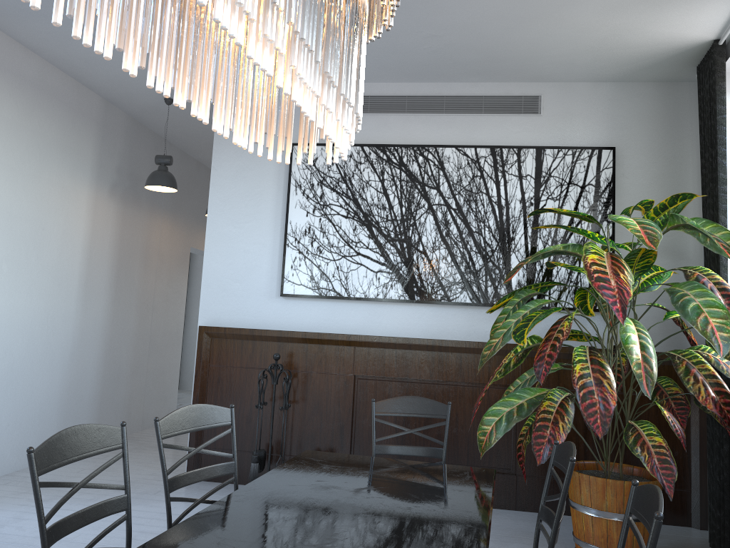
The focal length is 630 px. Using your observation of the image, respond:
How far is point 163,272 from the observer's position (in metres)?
7.40

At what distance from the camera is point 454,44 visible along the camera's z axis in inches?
177

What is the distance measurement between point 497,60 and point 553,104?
0.66 m

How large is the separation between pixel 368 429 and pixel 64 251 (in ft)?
10.0

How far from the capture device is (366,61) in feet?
16.0

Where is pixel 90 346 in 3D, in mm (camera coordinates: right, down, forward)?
(-2595, 922, 5965)

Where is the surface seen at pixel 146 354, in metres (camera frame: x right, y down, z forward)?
(-2.44, 1.19, 7.06)

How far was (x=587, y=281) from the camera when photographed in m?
4.80

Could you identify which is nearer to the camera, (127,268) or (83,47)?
(83,47)

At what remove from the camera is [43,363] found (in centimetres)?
530

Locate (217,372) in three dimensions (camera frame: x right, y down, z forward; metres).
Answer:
(-1.20, 1.00, 5.12)

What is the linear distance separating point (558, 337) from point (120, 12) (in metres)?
2.87

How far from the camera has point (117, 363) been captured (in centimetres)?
647

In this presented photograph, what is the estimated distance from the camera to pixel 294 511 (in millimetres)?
2014

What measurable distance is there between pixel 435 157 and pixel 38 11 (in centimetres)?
304

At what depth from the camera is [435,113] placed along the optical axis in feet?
18.3

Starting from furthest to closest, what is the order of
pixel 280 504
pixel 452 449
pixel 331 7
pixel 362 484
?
pixel 452 449
pixel 362 484
pixel 280 504
pixel 331 7

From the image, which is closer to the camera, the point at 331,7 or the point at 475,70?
the point at 331,7

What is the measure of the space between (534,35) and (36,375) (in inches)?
185

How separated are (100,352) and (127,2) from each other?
5745 mm

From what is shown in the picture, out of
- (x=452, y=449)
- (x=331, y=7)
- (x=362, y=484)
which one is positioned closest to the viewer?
(x=331, y=7)

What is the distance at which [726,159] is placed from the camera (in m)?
4.09

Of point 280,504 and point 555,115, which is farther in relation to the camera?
point 555,115
